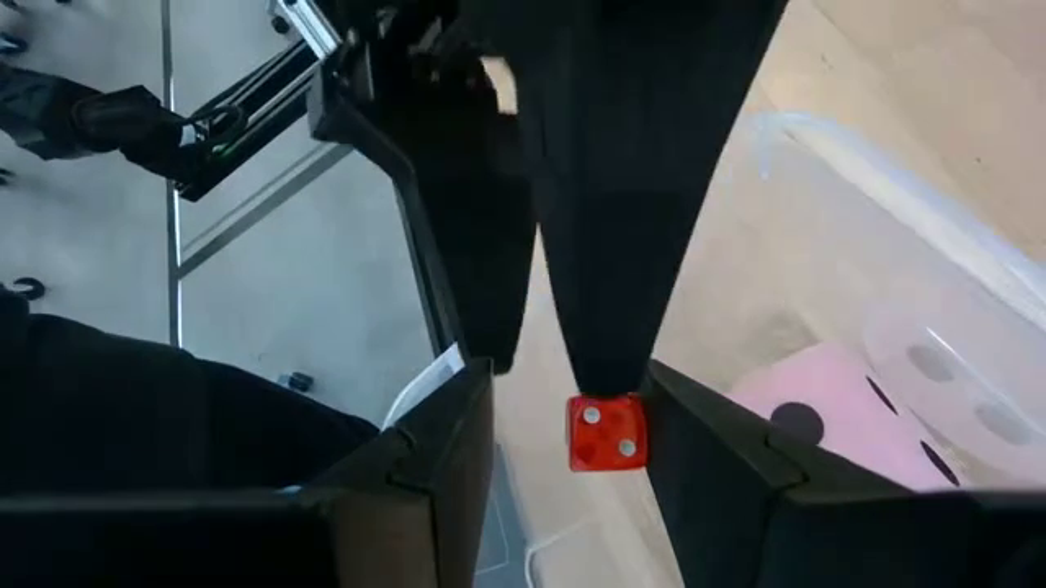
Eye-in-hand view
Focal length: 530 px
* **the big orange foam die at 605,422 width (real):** 0.014 meters
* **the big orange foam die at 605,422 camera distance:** 0.092 meters
